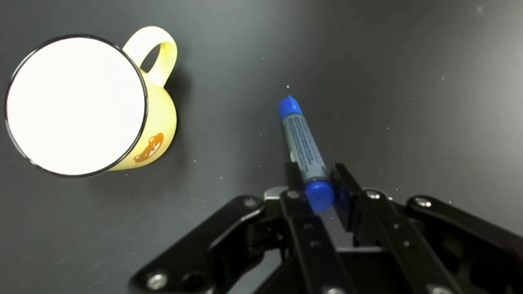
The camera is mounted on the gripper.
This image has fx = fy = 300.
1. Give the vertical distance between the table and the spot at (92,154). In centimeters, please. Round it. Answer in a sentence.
It's 8 cm up.
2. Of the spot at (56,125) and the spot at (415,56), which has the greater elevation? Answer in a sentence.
It's the spot at (56,125).
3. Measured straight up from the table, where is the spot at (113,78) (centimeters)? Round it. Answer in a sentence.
It's 9 cm up.
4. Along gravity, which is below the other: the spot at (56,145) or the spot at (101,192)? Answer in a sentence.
The spot at (101,192) is lower.
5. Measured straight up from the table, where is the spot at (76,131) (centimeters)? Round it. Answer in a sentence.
Its height is 8 cm.
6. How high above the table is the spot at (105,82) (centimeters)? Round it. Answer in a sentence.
Its height is 8 cm.
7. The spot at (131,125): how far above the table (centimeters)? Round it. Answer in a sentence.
It's 9 cm up.
